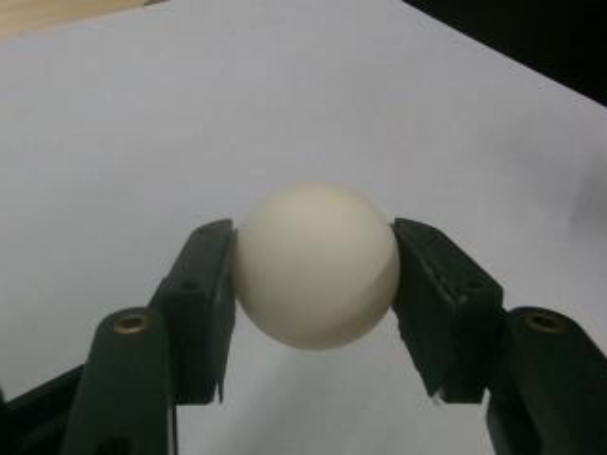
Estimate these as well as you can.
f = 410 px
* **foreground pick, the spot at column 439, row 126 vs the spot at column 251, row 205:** The spot at column 251, row 205.
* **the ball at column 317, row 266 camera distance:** 8.6cm.
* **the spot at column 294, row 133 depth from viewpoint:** 29.8cm.
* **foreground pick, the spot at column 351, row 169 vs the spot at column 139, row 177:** The spot at column 139, row 177.
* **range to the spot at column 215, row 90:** 30.4cm.
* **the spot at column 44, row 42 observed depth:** 28.7cm.
